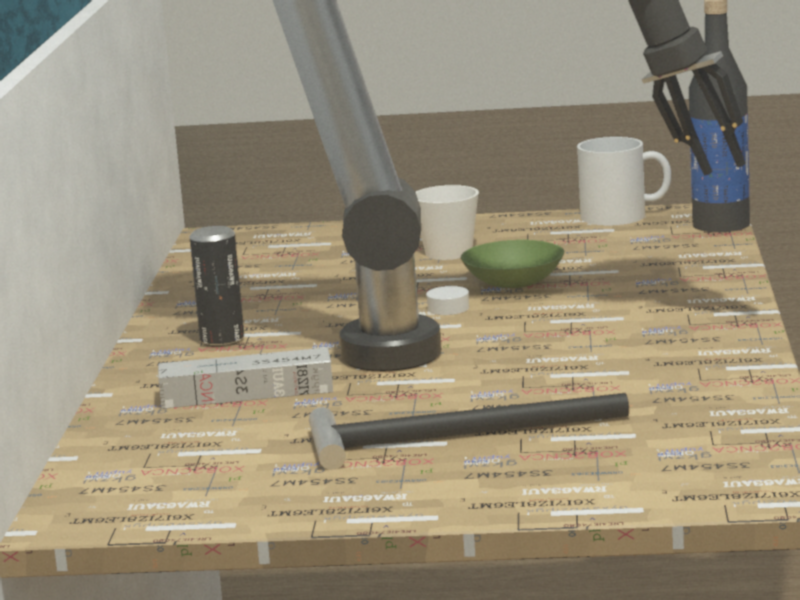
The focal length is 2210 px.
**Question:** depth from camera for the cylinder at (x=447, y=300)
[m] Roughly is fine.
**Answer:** About 2.6 m from the camera.

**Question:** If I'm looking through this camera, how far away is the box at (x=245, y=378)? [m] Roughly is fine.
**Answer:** Roughly 2.4 m from the viewpoint.

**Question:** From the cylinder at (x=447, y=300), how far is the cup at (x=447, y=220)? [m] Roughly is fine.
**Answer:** Looks like 0.2 m.

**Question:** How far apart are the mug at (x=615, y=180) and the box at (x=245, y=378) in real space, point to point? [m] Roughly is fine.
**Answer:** About 0.8 m.

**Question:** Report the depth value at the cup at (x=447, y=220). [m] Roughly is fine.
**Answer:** Depth: 2.8 m.

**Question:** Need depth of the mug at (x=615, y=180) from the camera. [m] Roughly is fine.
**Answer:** About 2.9 m from the camera.

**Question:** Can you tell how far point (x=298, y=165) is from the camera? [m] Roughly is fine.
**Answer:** 6.6 m, roughly.

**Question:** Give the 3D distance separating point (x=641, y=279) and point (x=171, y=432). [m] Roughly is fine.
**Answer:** I get 0.7 m.

